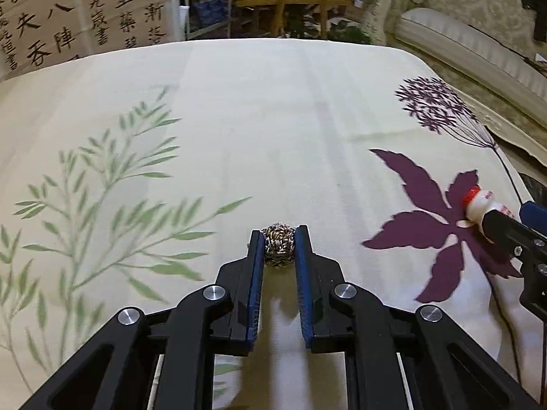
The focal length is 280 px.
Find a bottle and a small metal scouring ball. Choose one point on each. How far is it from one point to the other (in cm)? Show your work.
Bottle: pixel (483, 208), depth ≈ 14.7 cm
Small metal scouring ball: pixel (278, 244), depth ≈ 12.8 cm
Offset in the image plane ≈ 13.6 cm
Depth offset = 14.7 - 12.8 = 1.9 cm
Straight-line distance = sqrt(offset in the image plane^2 + depth offset^2) = sqrt(13.6^2 + 1.9^2) = 13.7 cm
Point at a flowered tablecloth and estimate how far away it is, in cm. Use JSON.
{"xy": [230, 119], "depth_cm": 21.4}
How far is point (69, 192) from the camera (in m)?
0.15
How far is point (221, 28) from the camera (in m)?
1.28
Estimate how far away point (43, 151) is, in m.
0.17
